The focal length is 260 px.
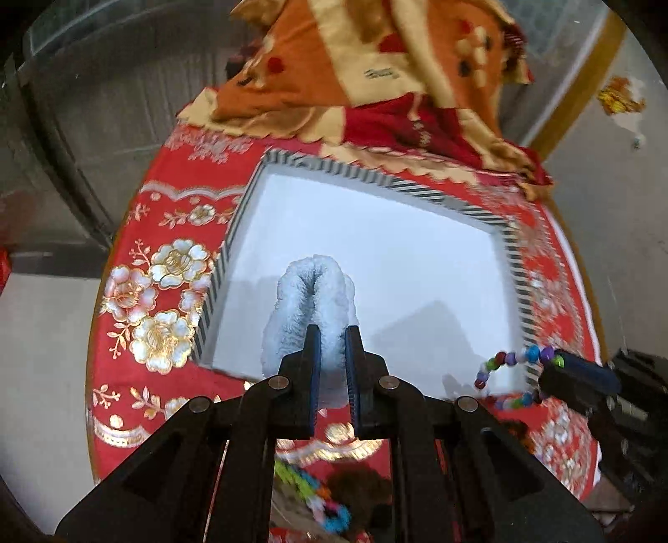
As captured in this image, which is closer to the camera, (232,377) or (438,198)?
(232,377)

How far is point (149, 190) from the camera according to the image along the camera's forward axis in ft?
0.773

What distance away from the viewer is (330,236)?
0.260 metres

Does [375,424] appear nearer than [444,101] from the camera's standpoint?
Yes

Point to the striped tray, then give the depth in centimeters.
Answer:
[217, 288], 19.5 centimeters

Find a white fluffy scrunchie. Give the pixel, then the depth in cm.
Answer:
[311,305], 12.9 cm

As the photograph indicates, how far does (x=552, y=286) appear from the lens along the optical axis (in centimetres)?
31.3

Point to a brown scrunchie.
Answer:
(363, 480)

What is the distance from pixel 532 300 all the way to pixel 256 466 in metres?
0.397

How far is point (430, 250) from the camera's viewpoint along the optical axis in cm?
27.9

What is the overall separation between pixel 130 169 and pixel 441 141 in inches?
36.14

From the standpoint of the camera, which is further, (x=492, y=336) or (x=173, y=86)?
(x=173, y=86)

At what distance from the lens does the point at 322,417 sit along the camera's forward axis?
0.185 m

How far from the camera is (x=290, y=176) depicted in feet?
0.930

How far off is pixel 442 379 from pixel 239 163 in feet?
1.107

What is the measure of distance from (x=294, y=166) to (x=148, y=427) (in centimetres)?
30.4

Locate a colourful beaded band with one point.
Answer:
(317, 497)

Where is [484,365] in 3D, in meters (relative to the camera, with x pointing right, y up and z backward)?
(0.164, -0.099, -0.227)

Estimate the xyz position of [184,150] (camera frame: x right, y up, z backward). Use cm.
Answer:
(-20.1, 16.9, -28.3)

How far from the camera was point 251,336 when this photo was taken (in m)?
0.203

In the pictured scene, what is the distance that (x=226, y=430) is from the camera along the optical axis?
2.46 inches
